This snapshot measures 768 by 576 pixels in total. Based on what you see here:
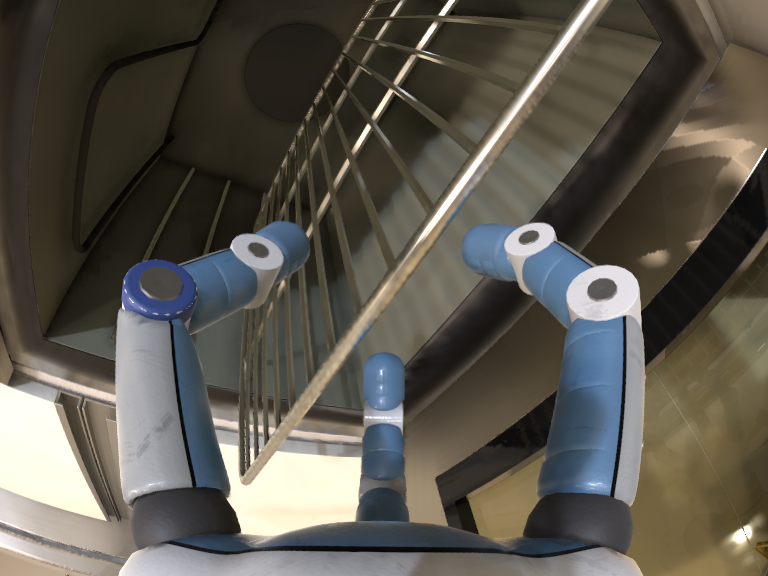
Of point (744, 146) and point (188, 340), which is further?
point (744, 146)

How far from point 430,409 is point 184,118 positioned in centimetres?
57.6

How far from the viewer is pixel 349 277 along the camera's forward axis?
6.14 inches

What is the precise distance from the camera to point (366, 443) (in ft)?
0.45

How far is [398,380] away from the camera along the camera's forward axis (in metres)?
0.15

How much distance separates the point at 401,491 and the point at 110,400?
338 mm

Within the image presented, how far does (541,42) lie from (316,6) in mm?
349

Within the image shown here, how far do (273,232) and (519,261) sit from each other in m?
0.07

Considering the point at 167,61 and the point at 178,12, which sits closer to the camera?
the point at 178,12

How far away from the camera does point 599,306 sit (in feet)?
0.22

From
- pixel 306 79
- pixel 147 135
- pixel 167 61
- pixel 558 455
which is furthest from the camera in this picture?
pixel 306 79

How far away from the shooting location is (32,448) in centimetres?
29.6

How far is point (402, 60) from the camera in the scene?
51.5cm

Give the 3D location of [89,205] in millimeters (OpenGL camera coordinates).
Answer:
(-296, 83, -272)

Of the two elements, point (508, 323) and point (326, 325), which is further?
point (508, 323)

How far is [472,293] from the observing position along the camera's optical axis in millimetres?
293

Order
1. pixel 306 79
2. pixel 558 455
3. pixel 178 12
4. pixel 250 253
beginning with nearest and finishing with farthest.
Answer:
pixel 558 455
pixel 250 253
pixel 178 12
pixel 306 79

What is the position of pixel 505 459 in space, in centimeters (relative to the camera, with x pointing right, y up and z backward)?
(10.5, -14.8, -27.7)

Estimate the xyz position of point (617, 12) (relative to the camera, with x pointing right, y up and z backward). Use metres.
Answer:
(0.178, 0.211, -0.178)

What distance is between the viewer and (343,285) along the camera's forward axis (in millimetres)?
522

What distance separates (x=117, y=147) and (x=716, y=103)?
22.22 inches

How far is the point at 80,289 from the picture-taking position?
0.916 ft

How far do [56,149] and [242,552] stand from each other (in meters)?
0.28
